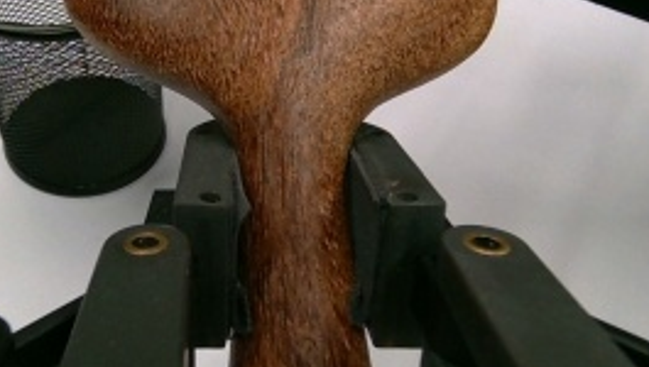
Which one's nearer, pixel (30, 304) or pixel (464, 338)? Pixel (464, 338)
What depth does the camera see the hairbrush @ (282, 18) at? About 8 cm
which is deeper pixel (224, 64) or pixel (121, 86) Pixel (121, 86)
